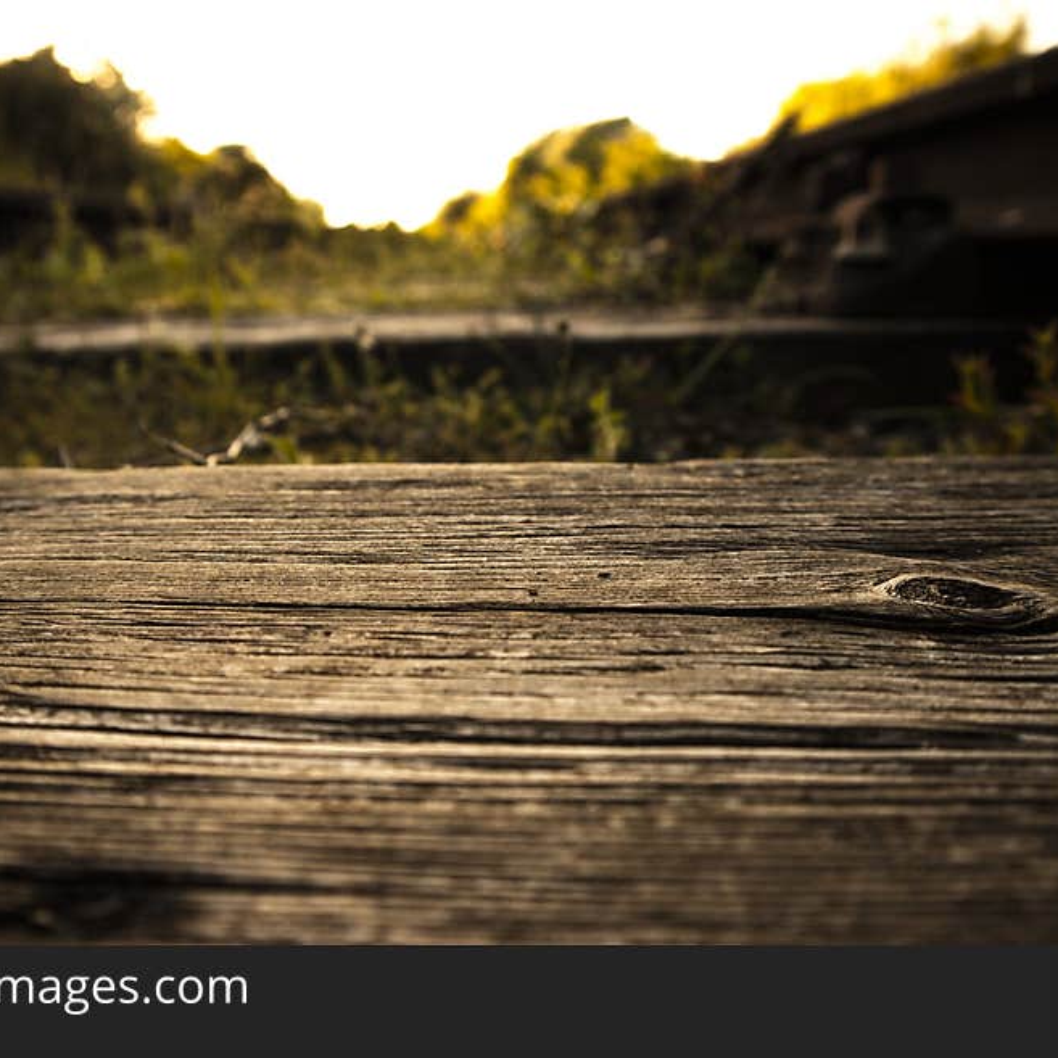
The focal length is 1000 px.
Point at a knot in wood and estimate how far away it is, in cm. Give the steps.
Pixel: (963, 598)
Opposite edges: (878, 585), (1039, 611)
Apparent size = √((1039 - 878)² + (611 - 585)²) = 163 px
Real size ≈ 5.0 cm
Distance from the camera = focal length × real size / apparent size = 1000 × 5.0 / 163 = 30.7 cm
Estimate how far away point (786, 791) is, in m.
0.28
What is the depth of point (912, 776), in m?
0.28
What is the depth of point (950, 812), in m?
0.28
